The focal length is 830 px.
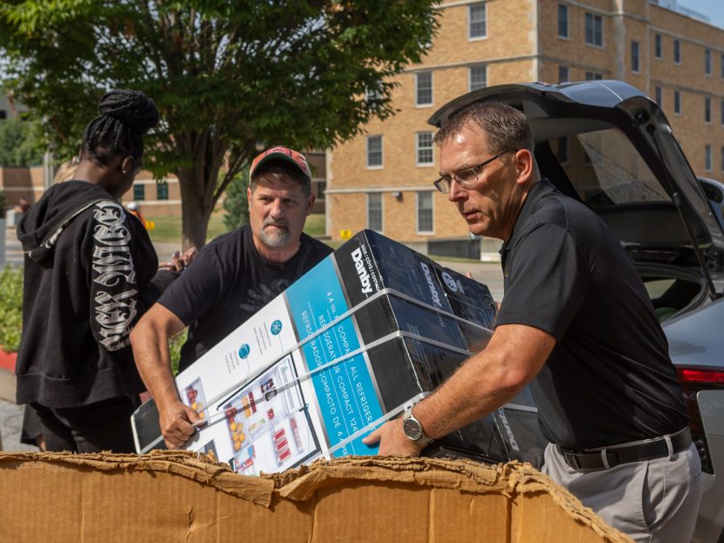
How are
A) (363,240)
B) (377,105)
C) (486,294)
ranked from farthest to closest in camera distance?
(377,105)
(486,294)
(363,240)

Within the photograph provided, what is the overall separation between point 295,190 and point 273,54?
863 cm

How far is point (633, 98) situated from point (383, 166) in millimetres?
46009

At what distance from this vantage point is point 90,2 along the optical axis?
1000cm

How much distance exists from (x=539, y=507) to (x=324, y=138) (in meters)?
11.4

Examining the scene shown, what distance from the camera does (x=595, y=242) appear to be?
7.42ft

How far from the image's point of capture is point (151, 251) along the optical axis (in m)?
3.30

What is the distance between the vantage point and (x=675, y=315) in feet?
11.7

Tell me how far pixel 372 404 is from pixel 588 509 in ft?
3.62

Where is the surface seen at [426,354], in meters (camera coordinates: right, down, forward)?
(0.19, 0.24, 2.42)

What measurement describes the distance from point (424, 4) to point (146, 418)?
990 centimetres

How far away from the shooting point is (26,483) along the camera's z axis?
145cm

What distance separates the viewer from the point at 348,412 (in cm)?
235

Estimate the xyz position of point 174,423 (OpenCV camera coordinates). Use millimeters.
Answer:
(-611, 497, 2716)

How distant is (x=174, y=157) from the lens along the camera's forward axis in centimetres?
1230

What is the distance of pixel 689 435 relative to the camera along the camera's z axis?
2.57m

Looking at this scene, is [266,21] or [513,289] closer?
[513,289]

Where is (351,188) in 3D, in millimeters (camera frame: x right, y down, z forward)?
(-653, -5022, 50257)

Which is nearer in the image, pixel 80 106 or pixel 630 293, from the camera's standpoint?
pixel 630 293

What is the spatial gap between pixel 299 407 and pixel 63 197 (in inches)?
56.8

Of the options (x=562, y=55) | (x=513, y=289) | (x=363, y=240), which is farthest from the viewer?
(x=562, y=55)

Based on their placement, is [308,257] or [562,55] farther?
[562,55]

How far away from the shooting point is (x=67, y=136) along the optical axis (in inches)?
491
